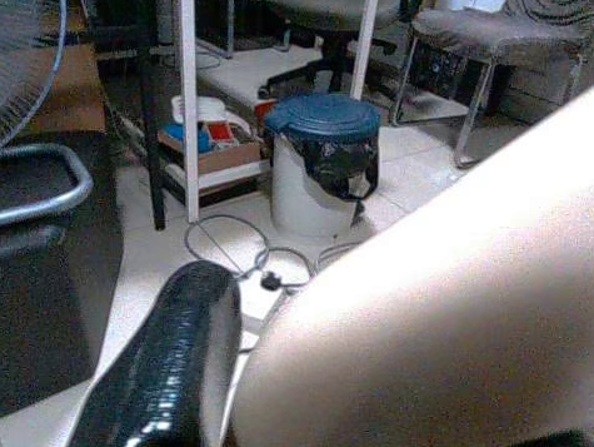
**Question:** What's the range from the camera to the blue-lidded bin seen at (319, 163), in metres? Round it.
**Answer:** 1.09 metres.

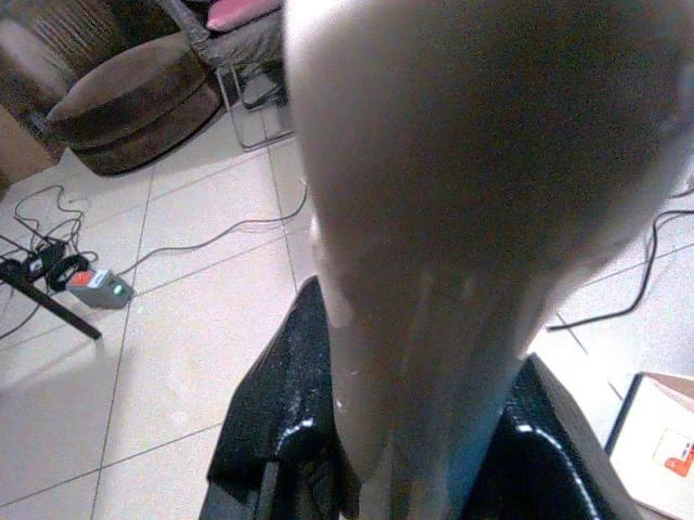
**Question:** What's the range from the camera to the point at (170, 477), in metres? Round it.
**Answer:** 0.91 metres.

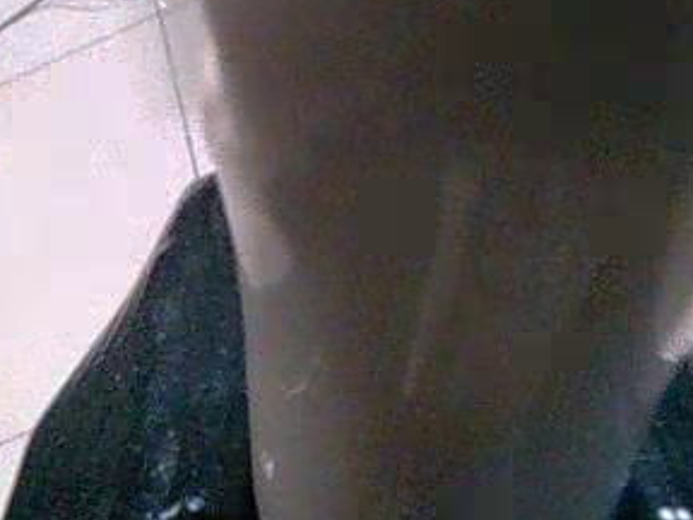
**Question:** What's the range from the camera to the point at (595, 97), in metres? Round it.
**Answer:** 0.05 metres.

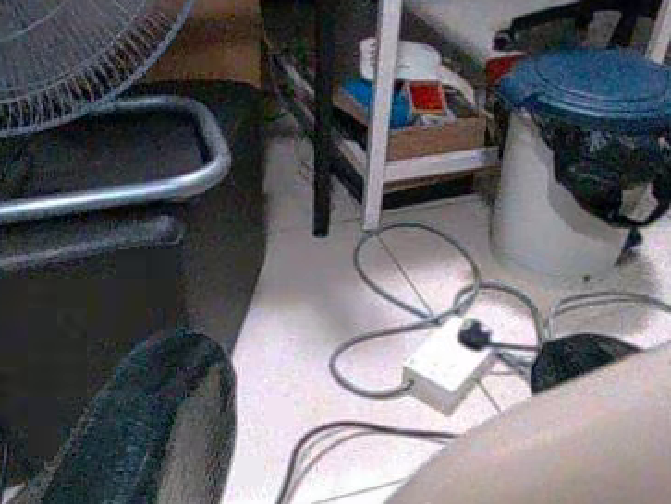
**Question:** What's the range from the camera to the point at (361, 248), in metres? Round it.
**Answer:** 1.21 metres.

